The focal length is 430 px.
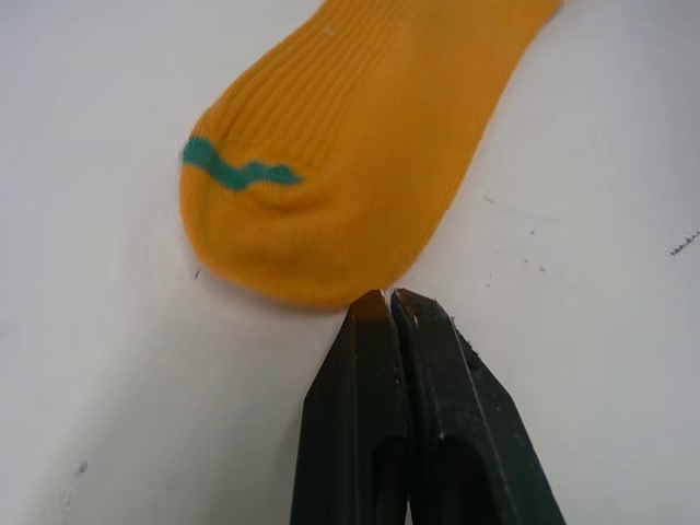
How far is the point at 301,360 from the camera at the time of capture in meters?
0.096

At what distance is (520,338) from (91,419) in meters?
0.098

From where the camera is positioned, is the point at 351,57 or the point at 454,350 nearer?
the point at 454,350

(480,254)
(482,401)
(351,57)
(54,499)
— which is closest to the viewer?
(482,401)

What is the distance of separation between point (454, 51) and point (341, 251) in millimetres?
97

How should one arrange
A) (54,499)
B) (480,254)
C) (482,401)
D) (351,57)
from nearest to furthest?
(482,401)
(54,499)
(480,254)
(351,57)

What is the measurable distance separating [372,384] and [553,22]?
17.8 cm

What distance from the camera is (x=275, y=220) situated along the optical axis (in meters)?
0.103

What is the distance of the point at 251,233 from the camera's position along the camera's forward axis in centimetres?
9.9

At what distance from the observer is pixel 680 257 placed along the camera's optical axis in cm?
11.7

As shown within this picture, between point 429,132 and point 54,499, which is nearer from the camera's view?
point 54,499

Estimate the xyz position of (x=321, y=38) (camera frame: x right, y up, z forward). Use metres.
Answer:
(-0.010, 0.075, 0.147)

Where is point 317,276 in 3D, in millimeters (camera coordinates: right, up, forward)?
(-7, -4, 99)

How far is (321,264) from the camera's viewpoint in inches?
3.90

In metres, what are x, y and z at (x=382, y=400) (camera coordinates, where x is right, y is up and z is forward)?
(0.004, -0.019, 0.060)

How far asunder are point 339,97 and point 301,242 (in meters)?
0.055

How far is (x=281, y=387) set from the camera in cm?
9.4

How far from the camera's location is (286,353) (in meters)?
0.097

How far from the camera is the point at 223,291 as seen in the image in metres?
0.104

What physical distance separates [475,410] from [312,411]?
0.076ft

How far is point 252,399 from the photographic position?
9.3 centimetres

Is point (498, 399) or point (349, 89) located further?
point (349, 89)
